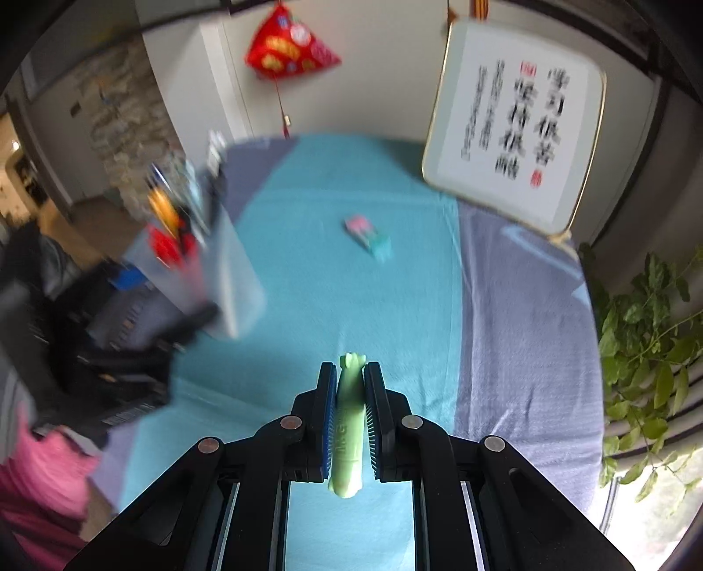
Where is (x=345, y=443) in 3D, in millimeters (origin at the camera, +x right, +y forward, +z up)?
(-2, 104, -61)

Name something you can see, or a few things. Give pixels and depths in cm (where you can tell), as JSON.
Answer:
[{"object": "leafy plant", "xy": [637, 351]}, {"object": "cup", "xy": [233, 281], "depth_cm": 18.5}]

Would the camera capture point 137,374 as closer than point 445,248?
Yes

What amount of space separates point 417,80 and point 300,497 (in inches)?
26.72

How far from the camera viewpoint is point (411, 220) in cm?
26.9

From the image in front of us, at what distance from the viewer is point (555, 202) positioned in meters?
0.220

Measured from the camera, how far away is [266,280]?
0.242 m

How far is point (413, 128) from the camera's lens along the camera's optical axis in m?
0.522

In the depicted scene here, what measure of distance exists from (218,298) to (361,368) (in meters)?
0.115

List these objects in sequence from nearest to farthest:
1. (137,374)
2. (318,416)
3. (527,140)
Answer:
(318,416), (137,374), (527,140)

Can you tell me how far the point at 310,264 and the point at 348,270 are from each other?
1.42 inches

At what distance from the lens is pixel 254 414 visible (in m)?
0.177

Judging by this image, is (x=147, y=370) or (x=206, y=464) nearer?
(x=206, y=464)

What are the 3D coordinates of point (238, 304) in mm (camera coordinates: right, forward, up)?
(-86, 199, -3)

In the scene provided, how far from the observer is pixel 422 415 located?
16.8 centimetres

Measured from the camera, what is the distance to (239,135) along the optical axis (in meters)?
0.610

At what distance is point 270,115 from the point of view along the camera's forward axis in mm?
574

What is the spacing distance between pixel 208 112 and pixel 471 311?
776 mm
